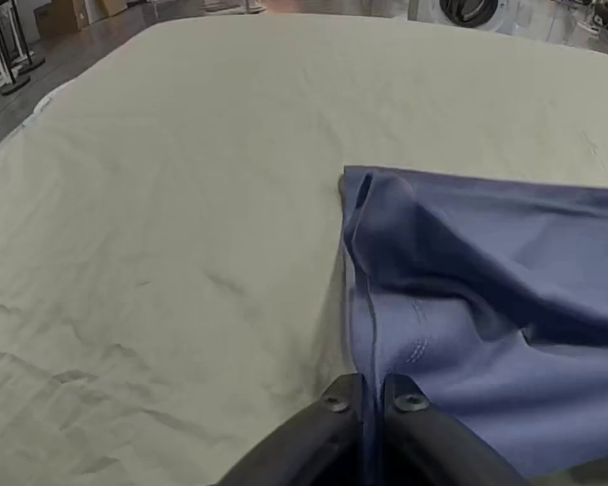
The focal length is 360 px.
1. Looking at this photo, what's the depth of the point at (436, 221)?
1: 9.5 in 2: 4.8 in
1
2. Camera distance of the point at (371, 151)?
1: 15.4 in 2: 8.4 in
1
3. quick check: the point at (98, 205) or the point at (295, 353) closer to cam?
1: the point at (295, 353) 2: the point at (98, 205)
1
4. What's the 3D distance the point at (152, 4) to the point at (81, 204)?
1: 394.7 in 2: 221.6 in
2
